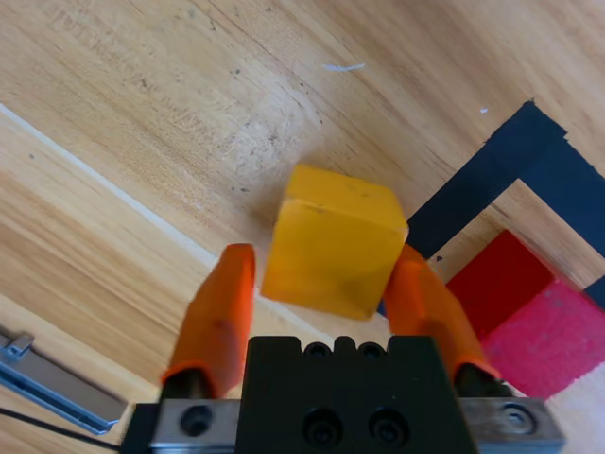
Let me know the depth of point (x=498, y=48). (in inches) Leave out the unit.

4.9

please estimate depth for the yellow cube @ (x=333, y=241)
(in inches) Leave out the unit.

4.6

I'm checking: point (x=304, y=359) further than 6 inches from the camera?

No.

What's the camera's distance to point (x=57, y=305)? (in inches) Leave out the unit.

7.3

